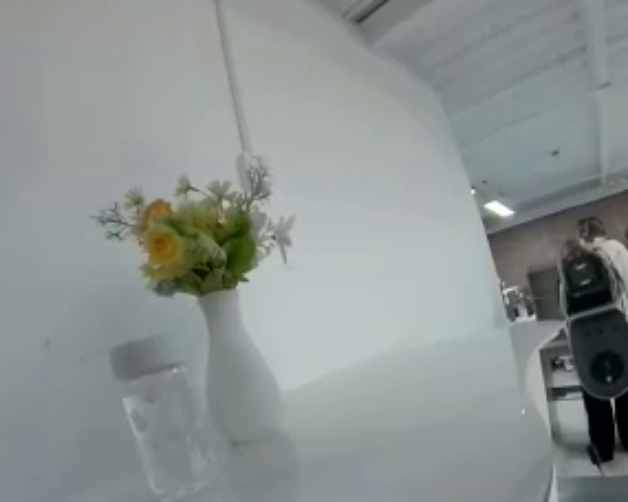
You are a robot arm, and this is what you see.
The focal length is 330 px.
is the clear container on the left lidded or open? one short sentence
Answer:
It has a white lid on it.
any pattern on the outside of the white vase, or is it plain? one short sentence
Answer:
The vase is plain white with no visible pattern.
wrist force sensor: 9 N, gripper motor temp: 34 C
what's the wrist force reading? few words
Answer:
9 N
If I'm looking through this camera, how far away is the spot at pixel (322, 379)?
Answer:
80.2 cm.
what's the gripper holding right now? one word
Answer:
Nothing
